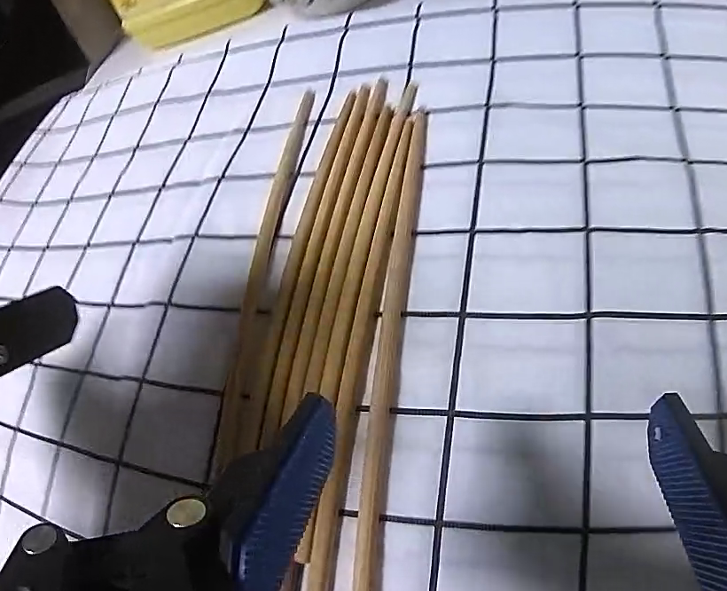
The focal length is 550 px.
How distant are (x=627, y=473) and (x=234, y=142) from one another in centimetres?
26.6

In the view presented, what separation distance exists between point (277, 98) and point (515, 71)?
0.473ft

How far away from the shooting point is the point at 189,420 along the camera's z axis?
219mm

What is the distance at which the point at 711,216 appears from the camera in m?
0.187

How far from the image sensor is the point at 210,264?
259mm

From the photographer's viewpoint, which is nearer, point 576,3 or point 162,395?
point 162,395

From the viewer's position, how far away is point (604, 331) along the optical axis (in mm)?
181

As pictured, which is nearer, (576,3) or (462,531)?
(462,531)

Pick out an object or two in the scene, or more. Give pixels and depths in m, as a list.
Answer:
- checked cloth (578, 276): 0.196 m

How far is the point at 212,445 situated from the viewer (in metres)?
0.210

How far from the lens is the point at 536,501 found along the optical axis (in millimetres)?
160

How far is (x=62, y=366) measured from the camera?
262 millimetres

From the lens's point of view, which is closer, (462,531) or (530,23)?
(462,531)

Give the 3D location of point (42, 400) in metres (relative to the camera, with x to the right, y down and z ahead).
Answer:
(-0.178, 0.056, 0.255)

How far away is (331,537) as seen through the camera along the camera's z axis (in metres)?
0.175

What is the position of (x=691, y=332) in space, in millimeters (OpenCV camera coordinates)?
(116, 14, 170)

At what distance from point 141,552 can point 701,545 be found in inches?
3.52

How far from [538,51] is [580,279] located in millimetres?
146
